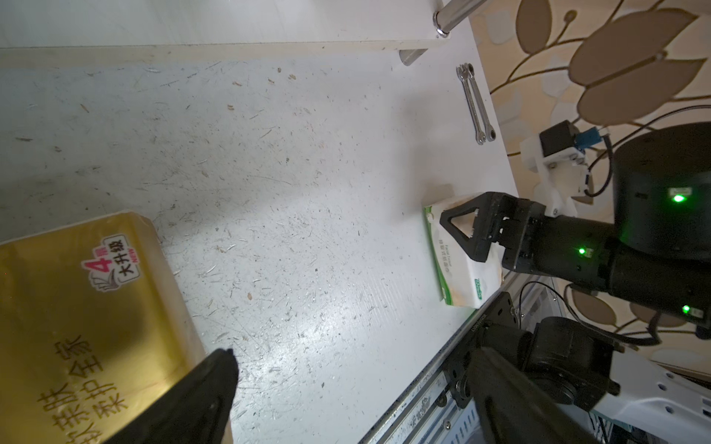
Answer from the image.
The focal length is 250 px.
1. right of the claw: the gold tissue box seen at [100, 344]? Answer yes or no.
No
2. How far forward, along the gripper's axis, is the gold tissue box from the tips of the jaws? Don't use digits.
Two centimetres
